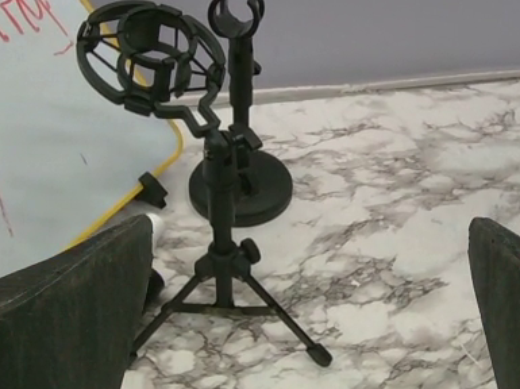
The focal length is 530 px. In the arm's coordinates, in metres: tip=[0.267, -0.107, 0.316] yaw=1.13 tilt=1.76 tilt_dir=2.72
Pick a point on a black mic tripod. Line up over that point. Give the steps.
Black mic tripod: pixel (142, 20)
Spot straight below the gripper: below the picture
Error right in the picture ≈ -0.119 m
Error up in the picture ≈ 0.233 m
Picture right, in the arm's axes = (cos(yaw), sin(yaw)) = (cos(1.13), sin(1.13)) = (0.427, 0.904)
Picture up, in the arm's axes = (-sin(yaw), cos(yaw)) = (-0.904, 0.427)
Move = error right × picture right + error up × picture up = -0.119 × (0.427, 0.904) + 0.233 × (-0.904, 0.427) = (-0.261, -0.008) m
New position = tip + move = (0.267, -0.107) + (-0.261, -0.008) = (0.006, -0.115) m
Distance to move = √((-0.261)² + (-0.008)²) = 0.261 m
Lined up already (within 0.02 m)? 0.261 ≥ 0.02, so no
